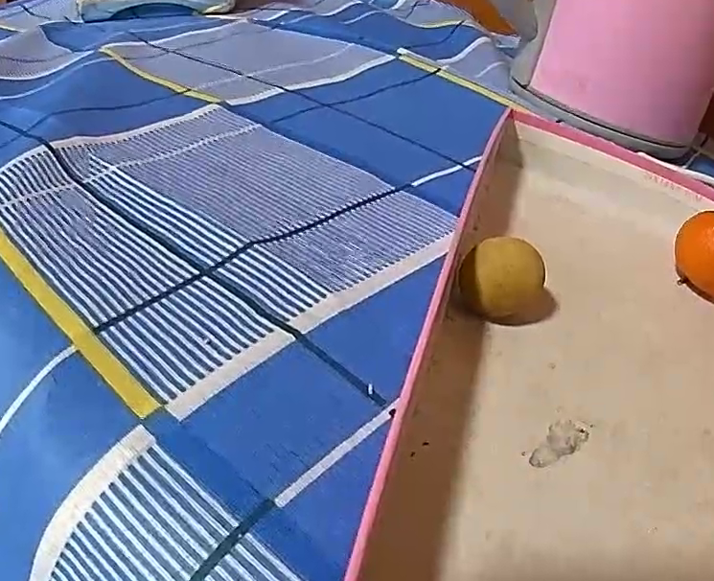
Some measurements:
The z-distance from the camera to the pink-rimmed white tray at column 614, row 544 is 4.9 inches.
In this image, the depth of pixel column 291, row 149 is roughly 11.0 inches.
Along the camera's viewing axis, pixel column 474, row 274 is 7.0 inches out.
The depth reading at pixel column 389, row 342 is 6.8 inches.
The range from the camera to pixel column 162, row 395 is 5.8 inches.
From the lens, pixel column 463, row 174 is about 11.1 inches away.
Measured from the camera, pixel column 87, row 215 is 8.3 inches away.
